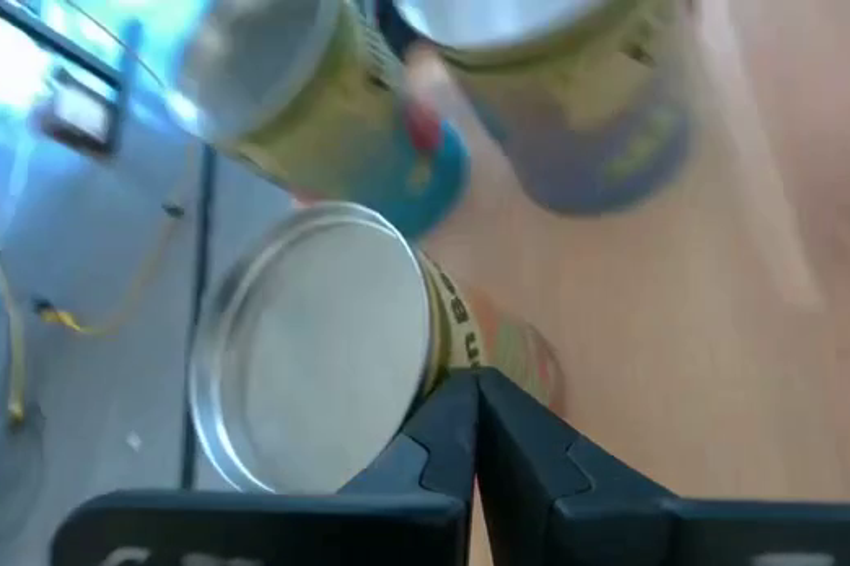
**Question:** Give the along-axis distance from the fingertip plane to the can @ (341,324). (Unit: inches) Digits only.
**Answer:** 1.0

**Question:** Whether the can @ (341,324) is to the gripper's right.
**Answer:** No.

